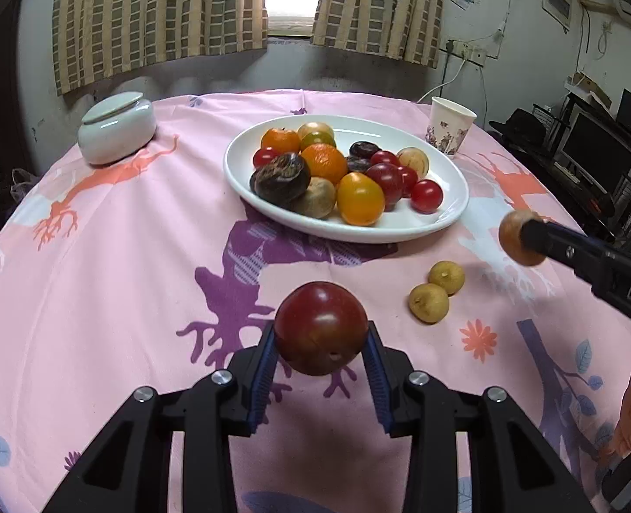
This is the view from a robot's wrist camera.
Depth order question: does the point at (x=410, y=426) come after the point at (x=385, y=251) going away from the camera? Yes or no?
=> No.
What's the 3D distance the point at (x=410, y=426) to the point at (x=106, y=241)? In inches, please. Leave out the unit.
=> 10.3
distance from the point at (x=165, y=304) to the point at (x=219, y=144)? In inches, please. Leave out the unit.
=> 9.5
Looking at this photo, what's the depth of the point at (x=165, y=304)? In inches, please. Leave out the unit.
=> 6.4
